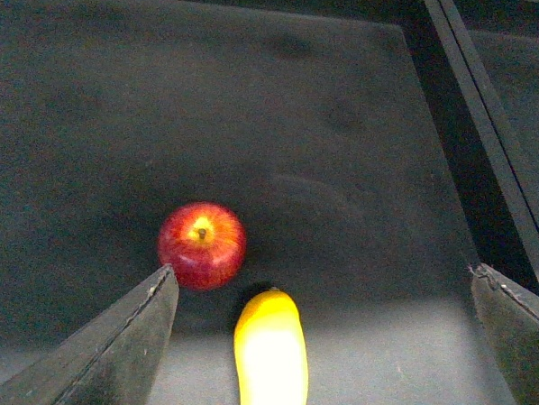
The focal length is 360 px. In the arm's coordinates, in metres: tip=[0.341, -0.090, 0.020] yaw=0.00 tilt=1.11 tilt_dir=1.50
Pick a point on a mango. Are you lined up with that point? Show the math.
Mango: pixel (271, 352)
Spot straight below the gripper: (255, 370)
Gap right in the picture ≈ 0.011 m
Gap up in the picture ≈ 0.013 m
Picture right, in the arm's axes = (cos(yaw), sin(yaw)) = (cos(0.00), sin(0.00)) = (1.000, 0.000)
Picture up, in the arm's axes = (-sin(yaw), cos(yaw)) = (0.000, 1.000)
Move = gap right * picture right + gap up * picture up = 0.011 * (1.000, 0.000) + 0.013 * (0.000, 1.000) = (0.011, 0.013) m
Target = tip + move = (0.341, -0.090) + (0.011, 0.013) = (0.352, -0.077) m
Distance to move = sqrt(0.011^2 + 0.013^2) = 0.017 m
Lined up (within 0.02 m)? 0.017 < 0.02, so yes
